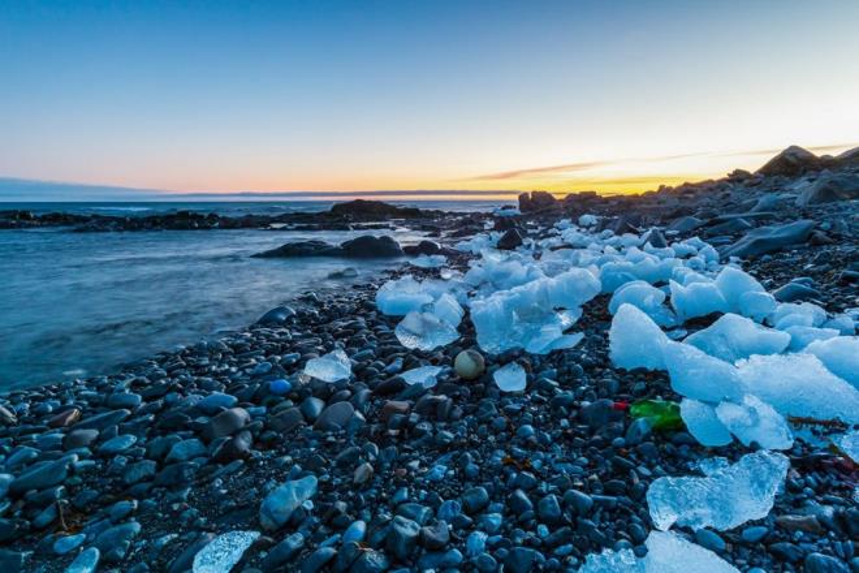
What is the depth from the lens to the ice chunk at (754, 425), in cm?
153.9
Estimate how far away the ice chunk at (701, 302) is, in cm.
271.5
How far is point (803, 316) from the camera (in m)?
2.395
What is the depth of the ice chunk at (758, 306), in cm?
259.4
